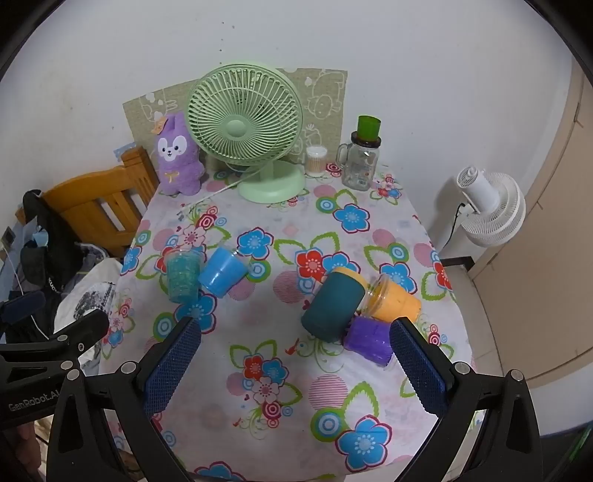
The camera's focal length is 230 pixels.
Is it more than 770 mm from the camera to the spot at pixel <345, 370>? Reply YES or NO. NO
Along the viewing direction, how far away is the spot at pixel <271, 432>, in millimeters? 253 mm
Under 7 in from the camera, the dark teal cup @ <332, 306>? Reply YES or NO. NO
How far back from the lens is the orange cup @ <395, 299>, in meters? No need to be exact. 0.31 m
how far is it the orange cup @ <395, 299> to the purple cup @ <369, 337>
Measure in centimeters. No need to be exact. 7 cm
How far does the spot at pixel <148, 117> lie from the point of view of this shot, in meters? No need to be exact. 0.44 m
